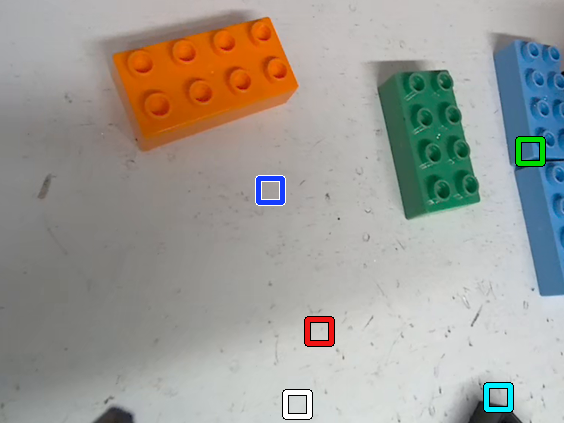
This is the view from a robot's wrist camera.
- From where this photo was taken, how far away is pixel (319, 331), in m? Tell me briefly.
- I'd say 0.220 m.
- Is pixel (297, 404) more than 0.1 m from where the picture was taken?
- yes
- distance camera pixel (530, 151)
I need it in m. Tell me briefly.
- Somewhere near 0.252 m.
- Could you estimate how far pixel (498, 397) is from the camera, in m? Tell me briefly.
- The camera is 0.238 m from pixel (498, 397).
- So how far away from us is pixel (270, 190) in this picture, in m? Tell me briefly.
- That's 0.223 m.
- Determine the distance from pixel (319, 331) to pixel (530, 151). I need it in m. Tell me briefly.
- Looks like 0.141 m.
